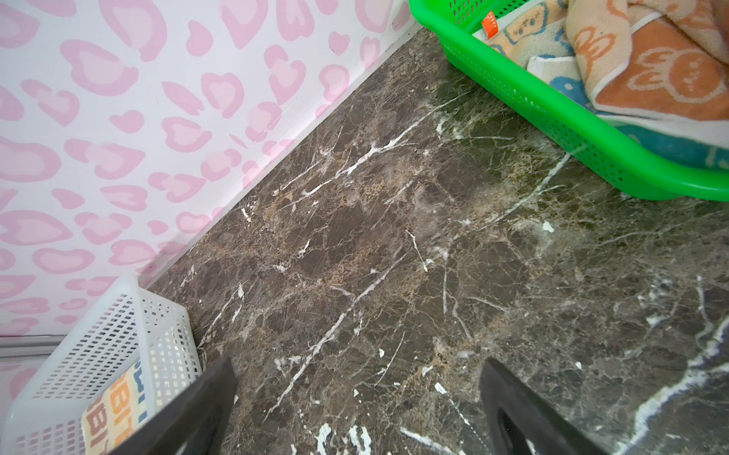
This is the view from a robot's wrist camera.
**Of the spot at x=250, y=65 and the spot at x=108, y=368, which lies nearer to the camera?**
the spot at x=250, y=65

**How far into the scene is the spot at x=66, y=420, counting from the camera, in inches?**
about 17.9 inches

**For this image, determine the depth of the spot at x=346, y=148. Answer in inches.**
about 16.1 inches

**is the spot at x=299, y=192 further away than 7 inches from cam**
yes

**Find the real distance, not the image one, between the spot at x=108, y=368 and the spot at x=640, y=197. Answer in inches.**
about 30.9 inches

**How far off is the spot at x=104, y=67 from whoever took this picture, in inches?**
about 12.1 inches

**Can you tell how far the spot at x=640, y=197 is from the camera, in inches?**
about 9.0 inches

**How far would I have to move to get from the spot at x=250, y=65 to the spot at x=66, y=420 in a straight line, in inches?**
about 25.9 inches

